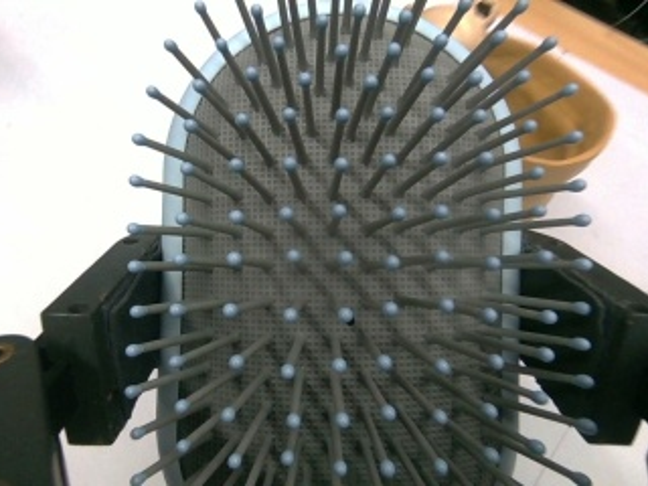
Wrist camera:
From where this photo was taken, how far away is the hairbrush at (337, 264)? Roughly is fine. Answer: Roughly 8 cm.
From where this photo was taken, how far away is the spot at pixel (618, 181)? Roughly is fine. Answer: Roughly 27 cm.
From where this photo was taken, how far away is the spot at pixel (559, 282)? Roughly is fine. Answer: Roughly 8 cm.
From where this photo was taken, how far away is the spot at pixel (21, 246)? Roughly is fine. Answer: Roughly 20 cm.
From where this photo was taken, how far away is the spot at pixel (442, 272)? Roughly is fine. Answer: Roughly 8 cm.
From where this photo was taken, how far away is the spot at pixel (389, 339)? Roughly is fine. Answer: Roughly 8 cm.
